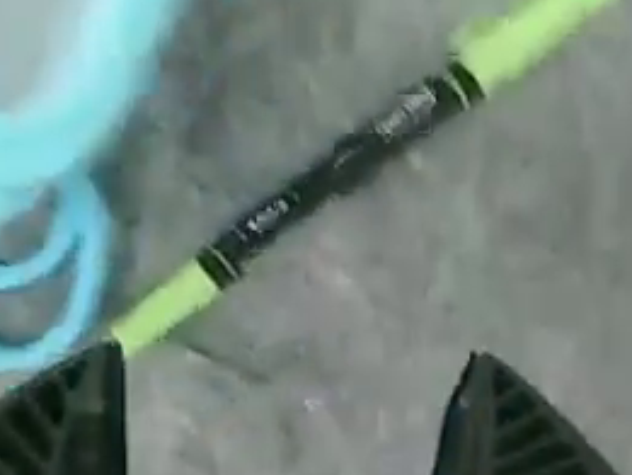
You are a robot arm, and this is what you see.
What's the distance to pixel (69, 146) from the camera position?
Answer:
From where the picture was taken, pixel (69, 146) is about 17.4 cm away.
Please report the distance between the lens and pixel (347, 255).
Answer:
The distance between the lens and pixel (347, 255) is 25.8 cm.
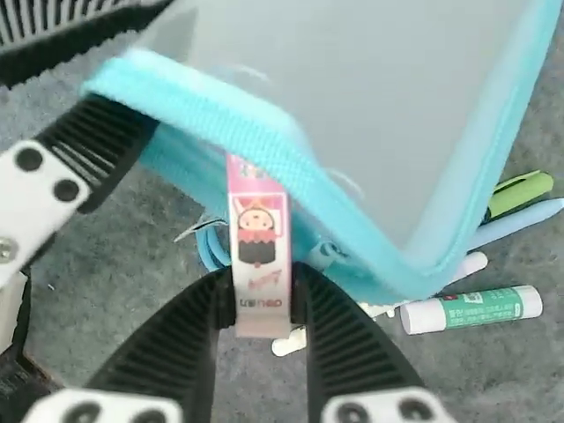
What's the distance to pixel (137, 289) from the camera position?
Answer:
From where the picture was taken, pixel (137, 289) is about 24.5 cm away.
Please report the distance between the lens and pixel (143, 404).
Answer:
The distance between the lens and pixel (143, 404) is 7.4 cm.
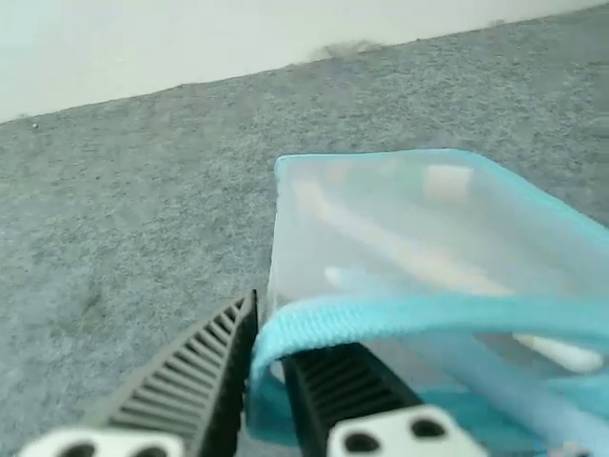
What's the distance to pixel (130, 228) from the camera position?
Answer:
From where the picture was taken, pixel (130, 228) is about 28.2 cm away.
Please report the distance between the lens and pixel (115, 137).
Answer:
The distance between the lens and pixel (115, 137) is 35.8 cm.
